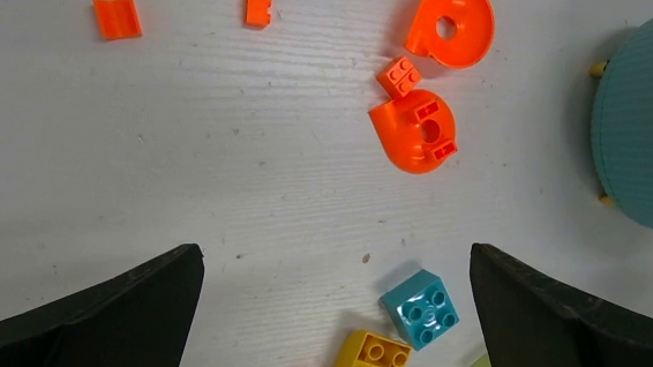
<question>In this picture, the blue-teal brick at (420, 307) is left of the gripper or right?</question>
<answer>Right.</answer>
<question>How far past the fingertips, in the pointing direction, is the blue-teal brick at (420, 307), in metres? A rough figure will do.</question>
<answer>0.03 metres.</answer>
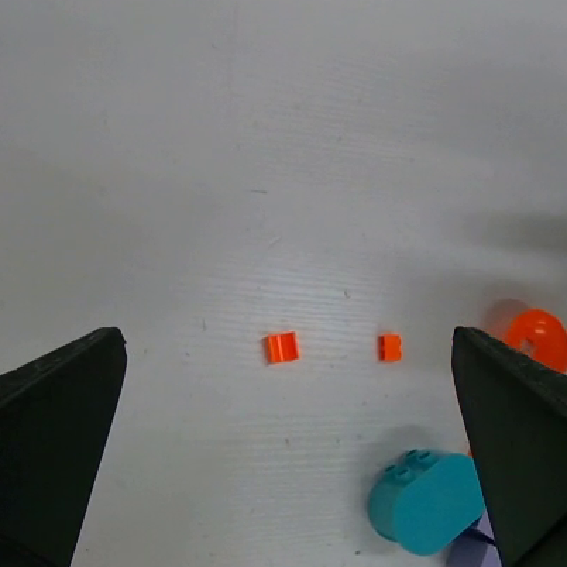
<question>In this picture, the purple brick at (473, 562) is left of the gripper or right?</question>
<answer>Right.</answer>
<question>How far past the fingertips, in the pointing direction, is the rounded teal plastic lego brick at (425, 498), in metres? A rough figure will do.</question>
<answer>0.01 metres.</answer>
